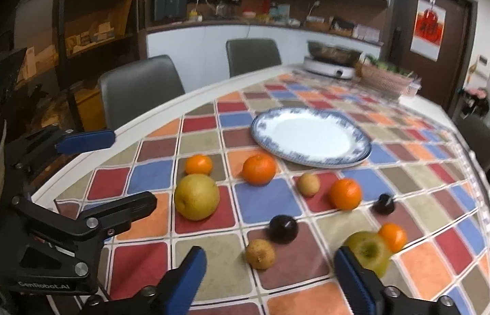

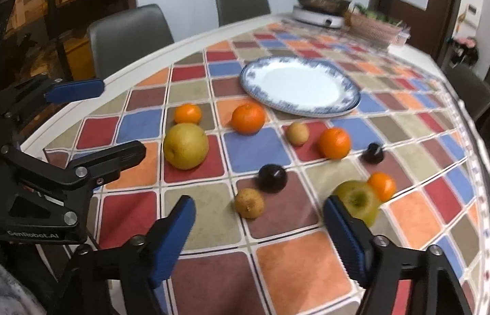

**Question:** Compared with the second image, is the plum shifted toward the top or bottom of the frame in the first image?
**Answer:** bottom

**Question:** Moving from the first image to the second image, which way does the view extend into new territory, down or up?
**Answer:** down

